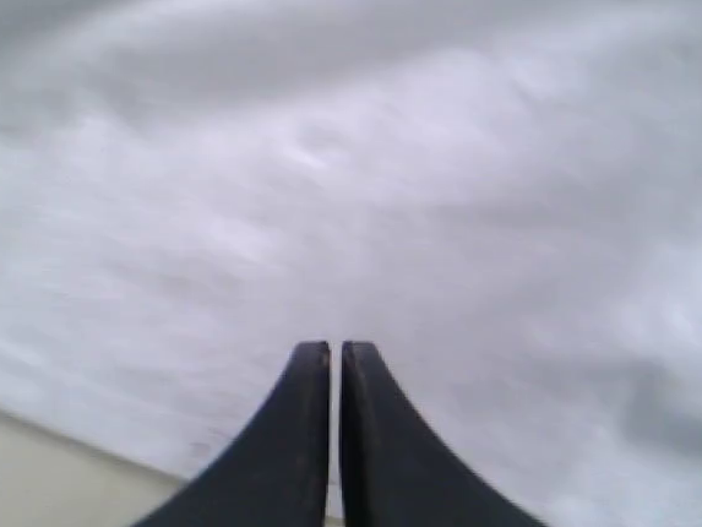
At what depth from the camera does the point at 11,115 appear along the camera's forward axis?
19.9 cm

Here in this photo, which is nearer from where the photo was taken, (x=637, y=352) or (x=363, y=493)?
(x=363, y=493)

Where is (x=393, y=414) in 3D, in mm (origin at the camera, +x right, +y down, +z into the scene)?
(6, 22, 89)

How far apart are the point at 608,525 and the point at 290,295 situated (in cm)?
15.5

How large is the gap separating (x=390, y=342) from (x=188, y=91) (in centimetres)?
11.6

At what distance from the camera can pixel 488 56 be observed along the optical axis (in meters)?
0.22

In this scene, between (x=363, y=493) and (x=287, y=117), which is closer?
(x=363, y=493)

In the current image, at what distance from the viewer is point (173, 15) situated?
0.20 m

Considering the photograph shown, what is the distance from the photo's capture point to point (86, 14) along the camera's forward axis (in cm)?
20.1

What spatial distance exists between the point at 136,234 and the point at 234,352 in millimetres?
54

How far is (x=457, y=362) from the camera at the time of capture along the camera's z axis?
0.23m

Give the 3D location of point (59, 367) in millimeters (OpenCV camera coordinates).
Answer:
(-102, 36, 212)

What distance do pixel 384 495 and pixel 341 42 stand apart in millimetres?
175

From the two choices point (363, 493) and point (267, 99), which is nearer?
point (363, 493)

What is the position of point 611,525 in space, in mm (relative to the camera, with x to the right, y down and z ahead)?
(102, 102, 249)

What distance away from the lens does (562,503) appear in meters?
0.24

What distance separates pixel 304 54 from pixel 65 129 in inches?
3.39

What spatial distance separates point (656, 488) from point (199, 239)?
202 millimetres

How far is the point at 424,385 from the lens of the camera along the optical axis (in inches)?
9.07

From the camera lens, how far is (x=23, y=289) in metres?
0.21

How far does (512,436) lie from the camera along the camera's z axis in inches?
9.35
